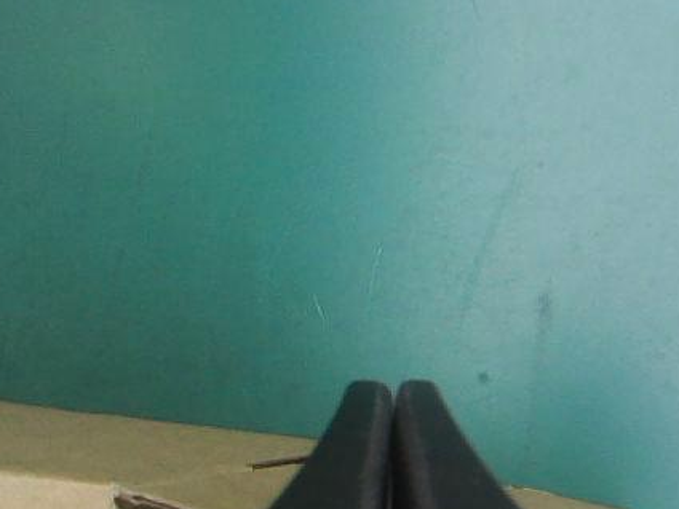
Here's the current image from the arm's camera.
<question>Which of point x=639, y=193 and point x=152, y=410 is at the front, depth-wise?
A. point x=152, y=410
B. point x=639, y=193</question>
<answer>B. point x=639, y=193</answer>
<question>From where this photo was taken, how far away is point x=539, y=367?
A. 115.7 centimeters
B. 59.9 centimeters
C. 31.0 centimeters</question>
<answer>C. 31.0 centimeters</answer>
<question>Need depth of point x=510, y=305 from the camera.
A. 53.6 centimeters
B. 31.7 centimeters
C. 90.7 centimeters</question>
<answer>B. 31.7 centimeters</answer>
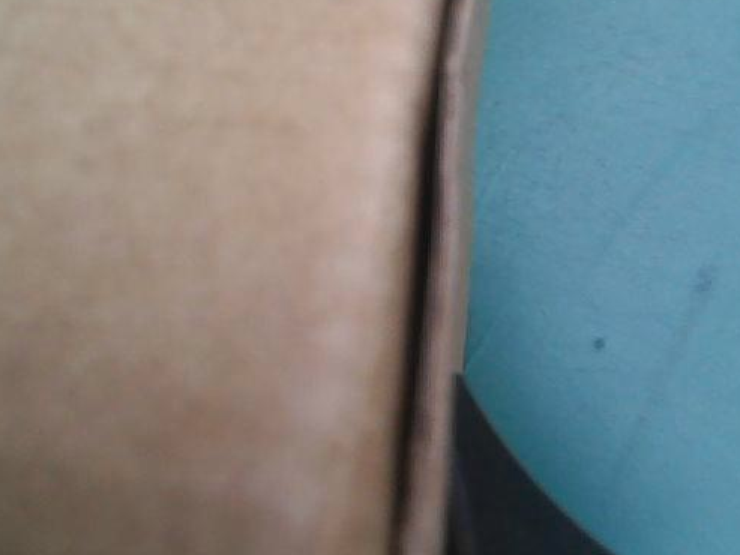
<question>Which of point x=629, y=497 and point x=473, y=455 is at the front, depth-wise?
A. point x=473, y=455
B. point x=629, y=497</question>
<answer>A. point x=473, y=455</answer>
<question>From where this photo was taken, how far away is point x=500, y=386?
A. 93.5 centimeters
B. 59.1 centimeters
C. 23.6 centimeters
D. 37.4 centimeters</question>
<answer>C. 23.6 centimeters</answer>
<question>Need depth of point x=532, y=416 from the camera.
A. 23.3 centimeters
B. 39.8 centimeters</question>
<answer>A. 23.3 centimeters</answer>
